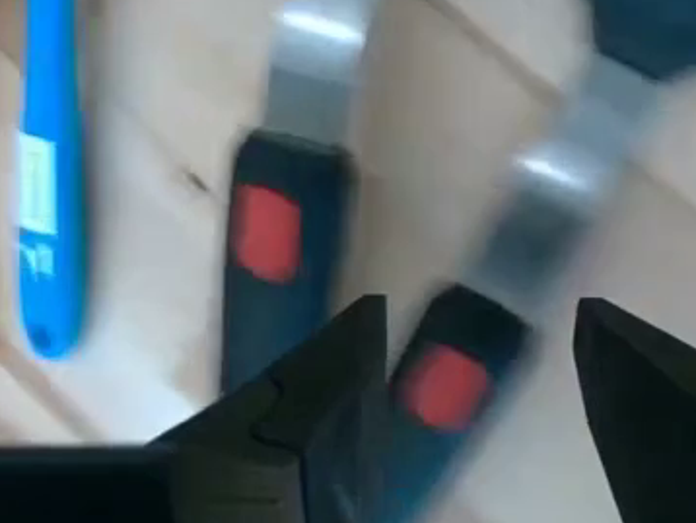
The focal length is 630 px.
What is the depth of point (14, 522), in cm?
3.4
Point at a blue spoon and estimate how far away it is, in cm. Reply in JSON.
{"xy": [49, 230], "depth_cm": 17.1}
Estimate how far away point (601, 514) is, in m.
0.15
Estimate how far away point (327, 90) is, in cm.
12.6
